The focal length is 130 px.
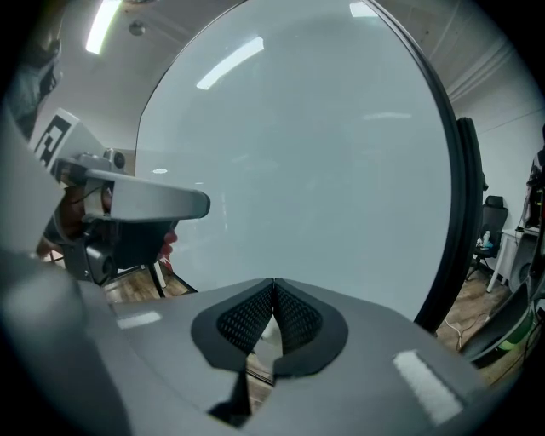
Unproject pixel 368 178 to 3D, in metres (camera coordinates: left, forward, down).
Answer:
(-0.087, 0.100, -0.035)

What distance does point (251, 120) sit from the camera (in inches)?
5.75

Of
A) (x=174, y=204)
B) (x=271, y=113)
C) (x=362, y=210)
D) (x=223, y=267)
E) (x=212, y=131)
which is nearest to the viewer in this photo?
(x=174, y=204)

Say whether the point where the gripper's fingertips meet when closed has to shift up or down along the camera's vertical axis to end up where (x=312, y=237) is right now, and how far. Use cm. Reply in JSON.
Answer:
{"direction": "up", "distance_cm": 3.0}

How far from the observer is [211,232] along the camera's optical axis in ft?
0.715

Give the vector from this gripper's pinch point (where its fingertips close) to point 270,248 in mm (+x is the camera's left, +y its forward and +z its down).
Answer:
(-3, 57, -12)

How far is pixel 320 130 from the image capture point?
11.2 cm

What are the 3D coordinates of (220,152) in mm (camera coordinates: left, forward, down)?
(82, 179, -99)

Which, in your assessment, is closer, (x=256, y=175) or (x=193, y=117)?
(x=256, y=175)

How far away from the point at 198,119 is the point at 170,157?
0.142 meters

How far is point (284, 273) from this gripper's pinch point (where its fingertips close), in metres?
0.061

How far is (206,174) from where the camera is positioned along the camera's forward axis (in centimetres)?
20.1

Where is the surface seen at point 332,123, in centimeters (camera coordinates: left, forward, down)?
(-5.8, 10.5, -9.2)

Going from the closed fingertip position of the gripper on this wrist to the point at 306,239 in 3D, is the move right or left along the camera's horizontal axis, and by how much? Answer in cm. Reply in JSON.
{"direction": "right", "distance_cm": 4.3}

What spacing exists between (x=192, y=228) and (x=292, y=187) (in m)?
0.228

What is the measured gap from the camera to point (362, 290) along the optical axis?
0.114m

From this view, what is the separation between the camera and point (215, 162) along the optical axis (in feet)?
0.613

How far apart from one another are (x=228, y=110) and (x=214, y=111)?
40 millimetres

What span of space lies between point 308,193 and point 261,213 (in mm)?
65

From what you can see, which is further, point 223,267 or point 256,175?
point 223,267

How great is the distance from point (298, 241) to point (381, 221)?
0.288ft

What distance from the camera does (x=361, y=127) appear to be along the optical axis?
93 mm

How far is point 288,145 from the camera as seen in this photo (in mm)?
131

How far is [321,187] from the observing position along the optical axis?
123 millimetres

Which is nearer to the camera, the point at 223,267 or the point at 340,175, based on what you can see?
the point at 340,175

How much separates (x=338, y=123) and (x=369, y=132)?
31 millimetres

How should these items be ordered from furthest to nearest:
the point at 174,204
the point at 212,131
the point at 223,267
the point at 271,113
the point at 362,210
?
1. the point at 223,267
2. the point at 212,131
3. the point at 271,113
4. the point at 362,210
5. the point at 174,204
